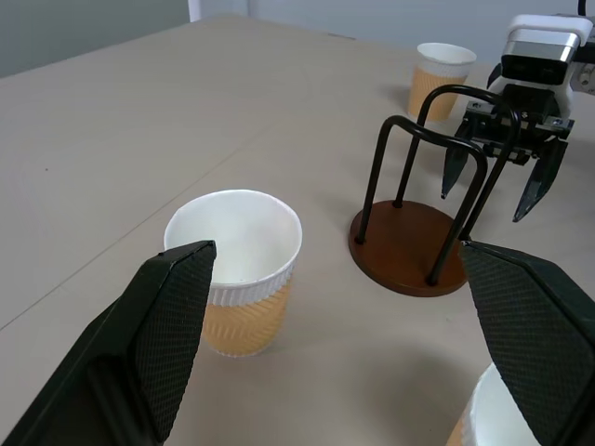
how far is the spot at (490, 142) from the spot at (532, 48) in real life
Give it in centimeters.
Just about 7.4cm.
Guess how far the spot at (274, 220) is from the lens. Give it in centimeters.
Approximately 21.7cm.
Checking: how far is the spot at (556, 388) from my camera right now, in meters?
Roughly 0.066m from the viewpoint.
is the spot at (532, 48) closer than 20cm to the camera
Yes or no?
No.
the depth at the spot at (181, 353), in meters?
Approximately 0.078m.
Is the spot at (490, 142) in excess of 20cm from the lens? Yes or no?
Yes.
